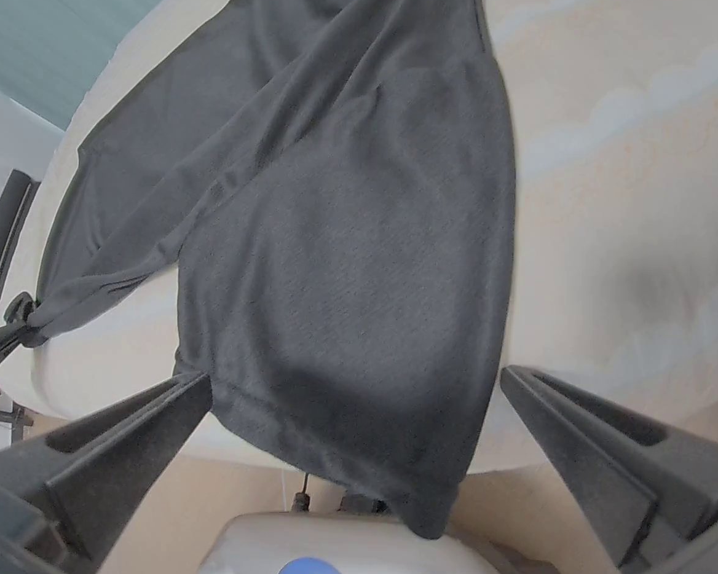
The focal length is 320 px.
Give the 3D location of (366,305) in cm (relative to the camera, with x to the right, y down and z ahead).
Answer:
(0.3, 0.6, 11.3)

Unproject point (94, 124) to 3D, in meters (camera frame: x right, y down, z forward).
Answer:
(-0.576, -0.319, 0.495)

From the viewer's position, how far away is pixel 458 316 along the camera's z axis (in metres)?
0.100

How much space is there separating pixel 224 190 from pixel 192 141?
92 millimetres

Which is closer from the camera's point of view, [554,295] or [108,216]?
[554,295]

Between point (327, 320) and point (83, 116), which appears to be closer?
point (327, 320)

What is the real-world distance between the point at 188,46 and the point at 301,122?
0.321 m

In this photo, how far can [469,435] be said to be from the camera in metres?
0.092

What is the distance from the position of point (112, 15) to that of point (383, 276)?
2116 mm

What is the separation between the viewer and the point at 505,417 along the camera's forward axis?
0.091m

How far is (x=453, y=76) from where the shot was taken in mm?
114

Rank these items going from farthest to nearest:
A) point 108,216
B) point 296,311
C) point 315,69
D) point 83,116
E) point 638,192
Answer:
point 83,116
point 108,216
point 315,69
point 296,311
point 638,192

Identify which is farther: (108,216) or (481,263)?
(108,216)

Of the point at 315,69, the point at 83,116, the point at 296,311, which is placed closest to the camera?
the point at 296,311

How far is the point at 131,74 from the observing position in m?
0.470

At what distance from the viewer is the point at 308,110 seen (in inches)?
5.86

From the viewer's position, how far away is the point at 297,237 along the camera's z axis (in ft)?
0.422

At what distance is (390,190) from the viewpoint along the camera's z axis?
0.118 meters

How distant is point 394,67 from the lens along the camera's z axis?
5.14 inches

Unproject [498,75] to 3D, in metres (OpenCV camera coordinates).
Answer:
(0.059, -0.084, 0.106)

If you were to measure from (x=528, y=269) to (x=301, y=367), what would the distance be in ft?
0.278

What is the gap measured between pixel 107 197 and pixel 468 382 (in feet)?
1.212
